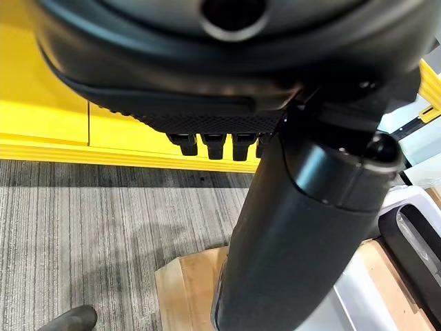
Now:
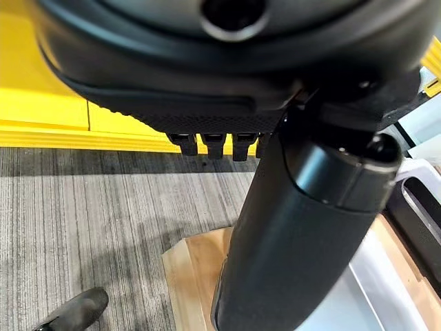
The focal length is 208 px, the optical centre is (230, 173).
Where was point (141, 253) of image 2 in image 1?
[134, 270]
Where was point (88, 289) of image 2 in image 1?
[77, 306]
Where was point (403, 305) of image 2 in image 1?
out of view
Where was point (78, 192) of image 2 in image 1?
[74, 204]
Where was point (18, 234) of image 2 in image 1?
[10, 246]
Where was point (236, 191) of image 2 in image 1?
[233, 206]
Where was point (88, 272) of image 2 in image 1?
[78, 289]
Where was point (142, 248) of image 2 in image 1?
[135, 264]
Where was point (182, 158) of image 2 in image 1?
[181, 173]
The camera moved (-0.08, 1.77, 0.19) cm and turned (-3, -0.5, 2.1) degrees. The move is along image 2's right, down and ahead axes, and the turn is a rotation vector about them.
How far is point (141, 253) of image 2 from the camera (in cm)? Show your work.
Same point in image 1: (134, 270)
Lens distortion: small
With the camera's turn undone = (134, 270) rotated by (3, 0.5, -2.1) degrees = (142, 260)
Shift in y = 260 - 253 = 7 px, too small to triangulate
Estimated depth: about 55.1 cm
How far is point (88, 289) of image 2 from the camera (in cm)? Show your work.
Same point in image 1: (77, 306)
Lens distortion: small
With the camera's turn undone = (77, 306) rotated by (3, 0.5, -2.1) degrees = (89, 296)
Shift in y = 296 - 289 = 7 px, too small to triangulate
Estimated depth: about 46.8 cm
